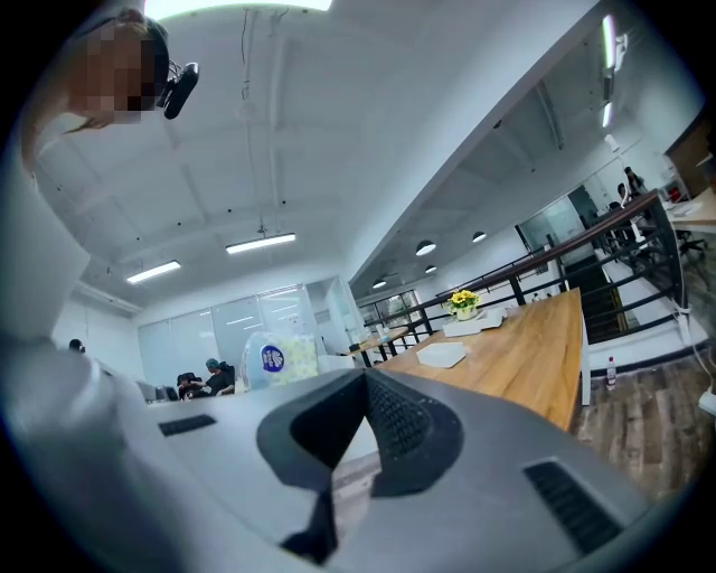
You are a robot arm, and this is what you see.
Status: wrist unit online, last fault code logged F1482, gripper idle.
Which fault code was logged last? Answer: F1482
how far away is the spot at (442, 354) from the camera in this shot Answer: The camera's distance to the spot at (442, 354) comes out to 68 cm.
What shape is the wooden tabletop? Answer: It's a long rectangle.
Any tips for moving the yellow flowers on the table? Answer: Hold the base, keep it upright, avoid the petals.
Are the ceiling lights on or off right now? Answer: The ceiling lights are on.
